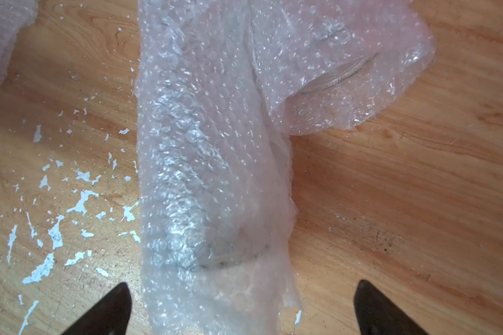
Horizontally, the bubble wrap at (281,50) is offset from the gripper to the right.
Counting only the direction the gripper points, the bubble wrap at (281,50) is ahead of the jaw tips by 11.1cm.
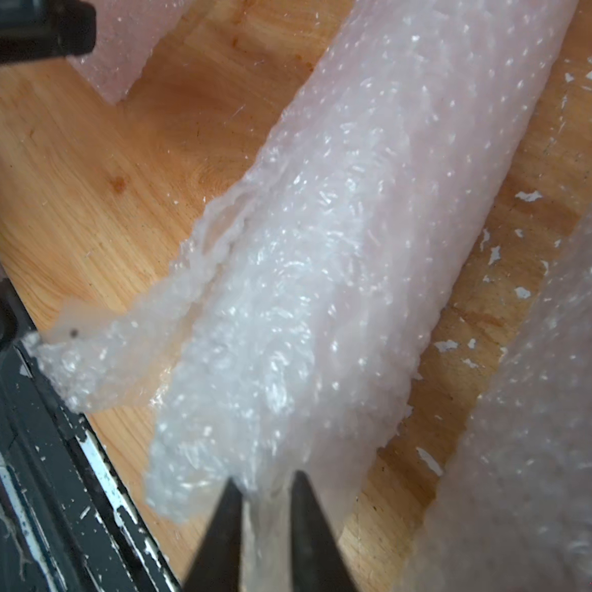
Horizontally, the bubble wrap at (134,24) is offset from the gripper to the left.
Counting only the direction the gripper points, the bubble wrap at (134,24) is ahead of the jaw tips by 31.6cm.
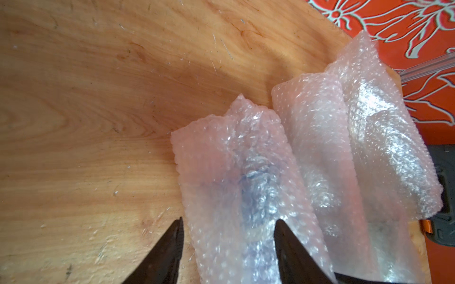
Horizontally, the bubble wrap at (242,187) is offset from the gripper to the right.
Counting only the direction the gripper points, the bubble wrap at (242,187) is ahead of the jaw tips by 3.9cm.
